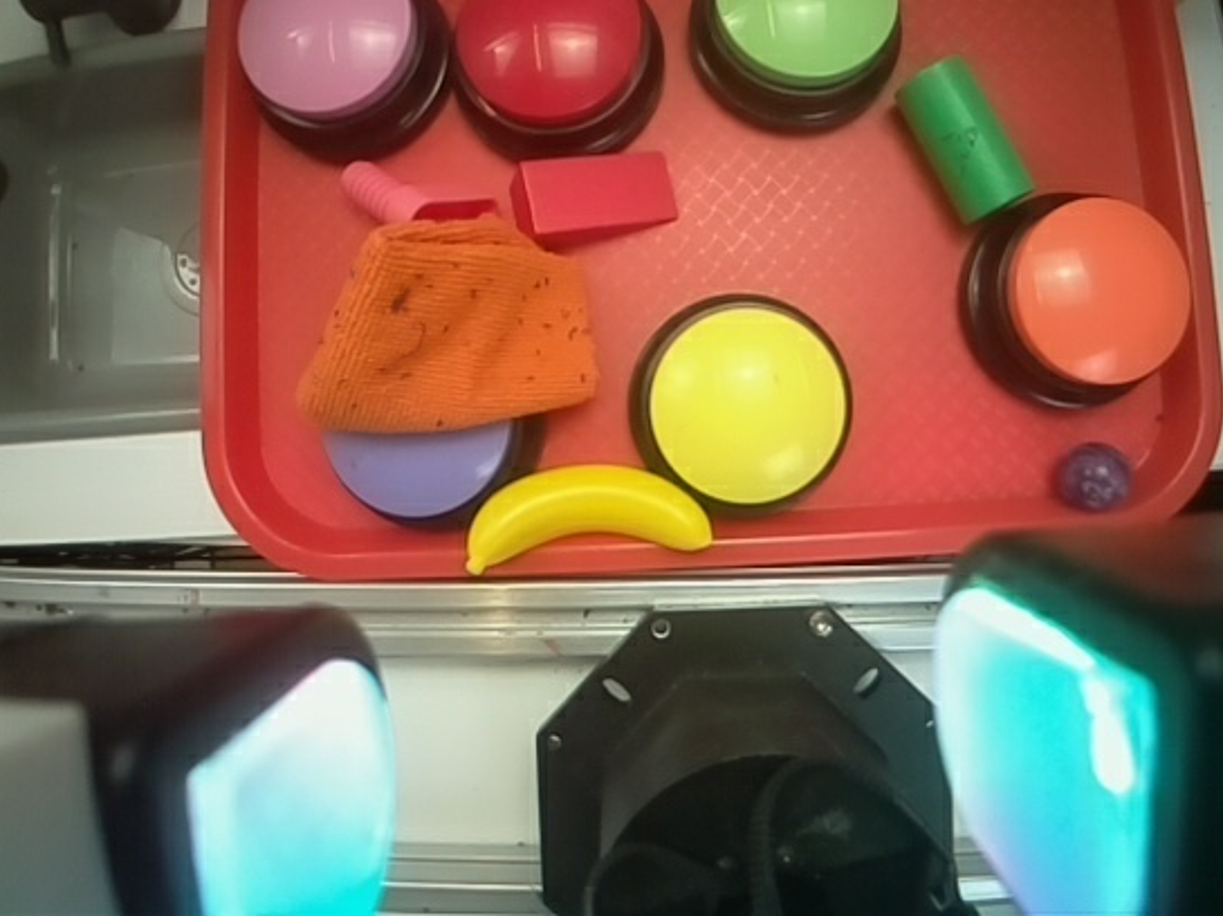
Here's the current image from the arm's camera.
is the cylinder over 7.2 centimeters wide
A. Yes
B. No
B
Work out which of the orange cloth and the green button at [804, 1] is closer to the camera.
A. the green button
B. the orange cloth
B
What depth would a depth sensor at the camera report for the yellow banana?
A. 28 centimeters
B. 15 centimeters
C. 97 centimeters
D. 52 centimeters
A
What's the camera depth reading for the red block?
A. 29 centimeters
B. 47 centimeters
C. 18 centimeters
A
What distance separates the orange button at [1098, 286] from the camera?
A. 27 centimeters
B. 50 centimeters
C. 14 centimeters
A
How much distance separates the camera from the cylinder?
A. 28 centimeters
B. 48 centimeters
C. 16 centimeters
A
